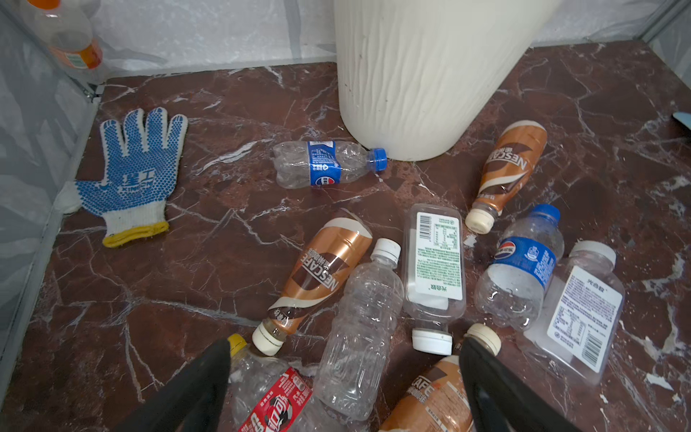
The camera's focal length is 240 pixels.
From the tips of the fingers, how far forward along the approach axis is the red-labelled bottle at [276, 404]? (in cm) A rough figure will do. Roughly 6 centimetres.
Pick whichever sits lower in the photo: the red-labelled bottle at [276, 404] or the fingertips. In the photo, the red-labelled bottle at [276, 404] appears lower than the fingertips.
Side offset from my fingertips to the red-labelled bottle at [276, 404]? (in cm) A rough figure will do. My estimate is 6 centimetres left.
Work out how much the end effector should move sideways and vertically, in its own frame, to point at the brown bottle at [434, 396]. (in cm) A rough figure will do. Move the gripper 8 centimetres right and 15 centimetres down.
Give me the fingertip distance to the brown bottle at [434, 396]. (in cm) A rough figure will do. approx 18 centimetres
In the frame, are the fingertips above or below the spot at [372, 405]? The fingertips appear above the spot at [372, 405] in the frame.
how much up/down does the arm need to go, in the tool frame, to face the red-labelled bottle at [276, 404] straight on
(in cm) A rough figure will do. 14 centimetres down.
